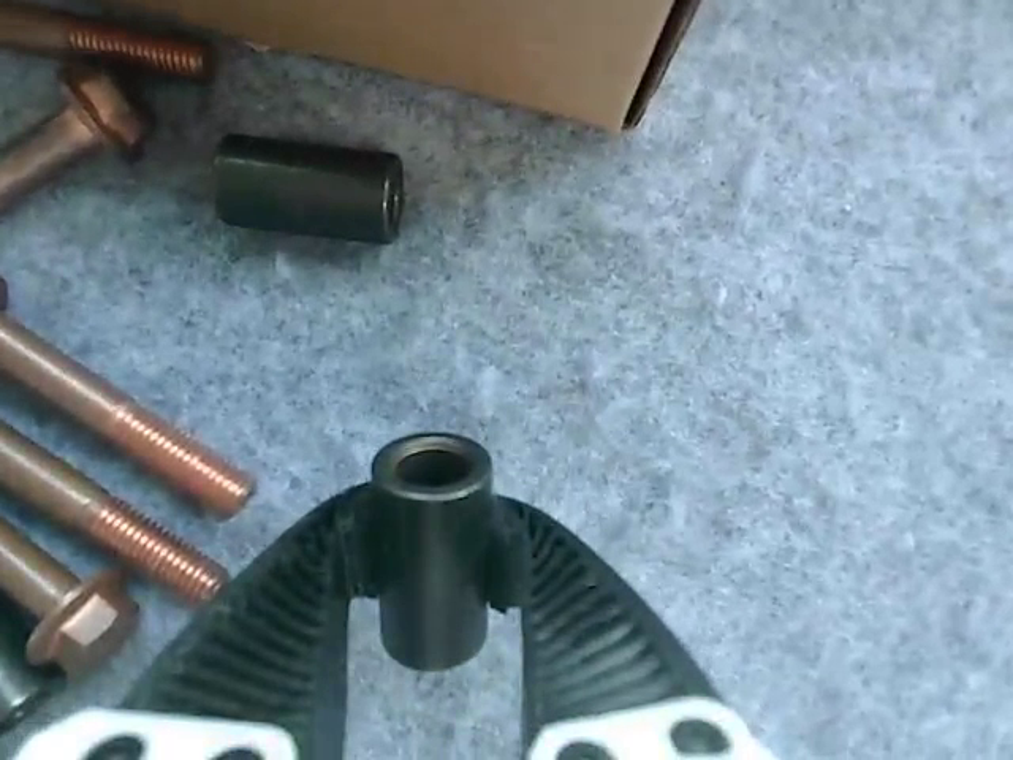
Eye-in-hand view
Question: What is the direct line distance between the lone sleeve near <309, 189> and the black sleeve near <429, 572>? Answer in inches. A rough figure will do. Spell it out.
Answer: Three inches.

Question: Confirm or deny: the lone sleeve near <309, 189> is wider than 2 inches. Reply YES or NO.
Answer: NO.

